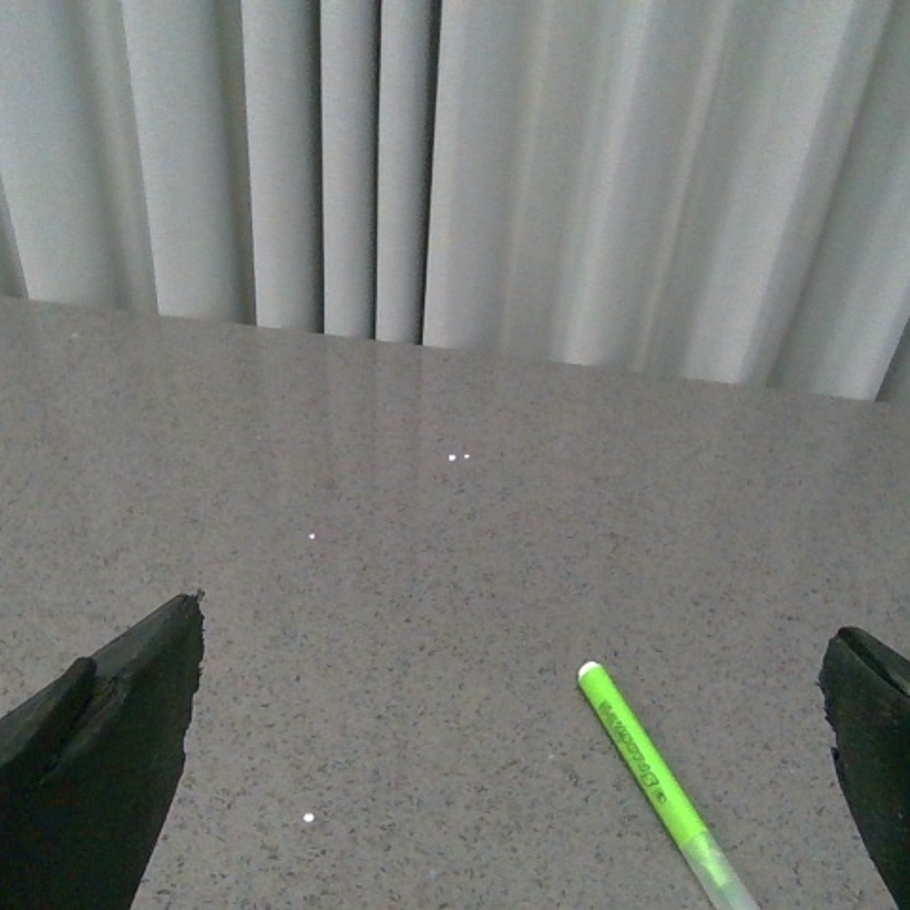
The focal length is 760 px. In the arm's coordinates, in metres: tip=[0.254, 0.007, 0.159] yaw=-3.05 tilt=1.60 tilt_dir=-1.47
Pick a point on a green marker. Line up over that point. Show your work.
Green marker: at (637, 749)
Spot straight below the gripper: below the picture
Gap right in the picture ≈ 0.087 m
Gap up in the picture ≈ 0.163 m
Picture right, in the arm's axes = (cos(yaw), sin(yaw)) = (cos(-3.05), sin(-3.05)) = (-0.996, -0.091)
Picture up, in the arm's axes = (-sin(yaw), cos(yaw)) = (0.091, -0.996)
Move = gap right × picture right + gap up × picture up = 0.087 × (-0.996, -0.091) + 0.163 × (0.091, -0.996) = (-0.072, -0.170) m
Goal = tip + move = (0.254, 0.007) + (-0.072, -0.170) = (0.182, -0.163) m
Distance to move = √((-0.072)² + (-0.170)²) = 0.185 m
Lined up before the move (within 0.02 m)? 0.185 ≥ 0.02, so no
